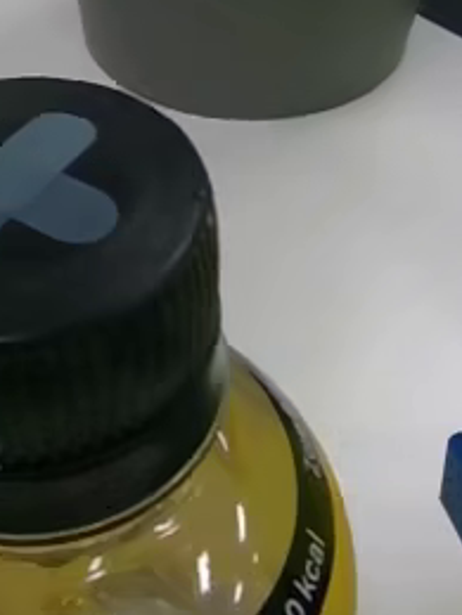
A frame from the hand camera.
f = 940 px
Prompt: 20 centimetres — is the spot at pixel [389, 422] closer than that to the camera?
Options: Yes | No
Response: No

Prompt: Give me the range from the camera to the spot at pixel [273, 516].
Options: 9.2 centimetres | 36.5 centimetres | 18.3 centimetres | 72.8 centimetres
Response: 9.2 centimetres

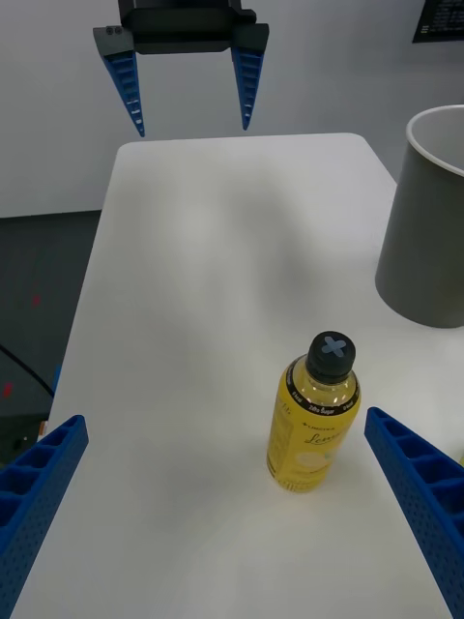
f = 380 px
Prompt: 29 centimetres — is the spot at pixel [201, 397] closer than that to the camera?
Options: No | Yes
Response: No

Prompt: Give me the range from the camera to the spot at pixel [78, 328].
Options: 213.9 centimetres | 52.5 centimetres | 106.0 centimetres | 26.0 centimetres
Response: 52.5 centimetres

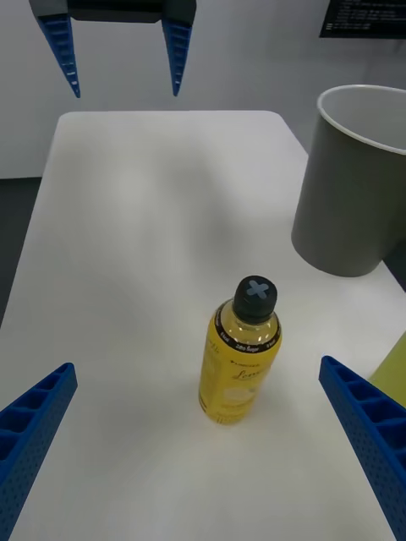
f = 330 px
Prompt: 27 centimetres — is the spot at pixel [288, 448] closer than that to the camera?
Options: Yes | No
Response: No

Prompt: Give me the range from the camera to the spot at pixel [134, 186].
Options: 133.8 centimetres | 67.2 centimetres | 94.9 centimetres | 188.9 centimetres
Response: 67.2 centimetres

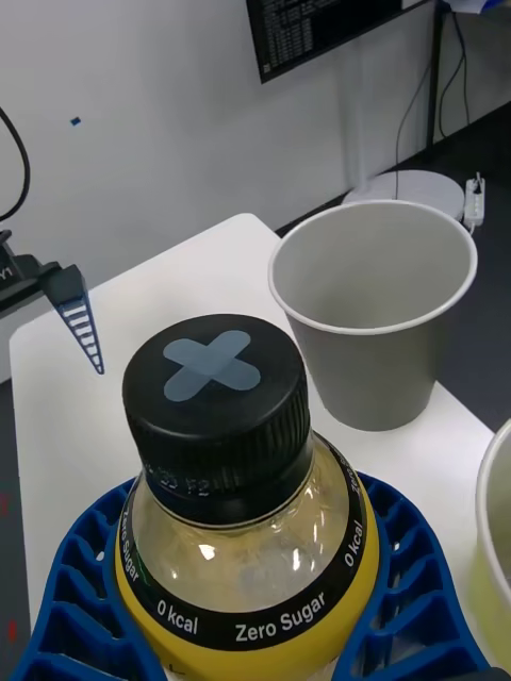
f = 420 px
Prompt: 250 centimetres — is the spot at pixel [45, 244] closer than that to the camera?
Options: No | Yes
Response: Yes

Prompt: Give me the range from the camera to the spot at pixel [468, 442].
Options: 51.4 centimetres | 27.8 centimetres
Response: 51.4 centimetres

